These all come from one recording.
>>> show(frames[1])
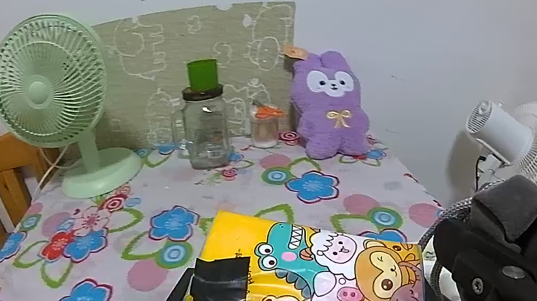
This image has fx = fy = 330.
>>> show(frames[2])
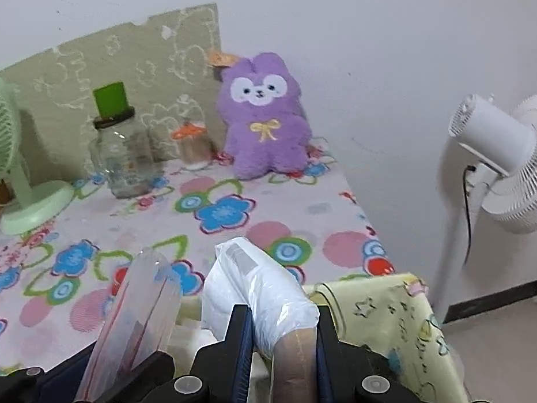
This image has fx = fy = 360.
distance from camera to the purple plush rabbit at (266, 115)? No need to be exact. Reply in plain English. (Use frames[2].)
It's roughly 53cm from the lens.
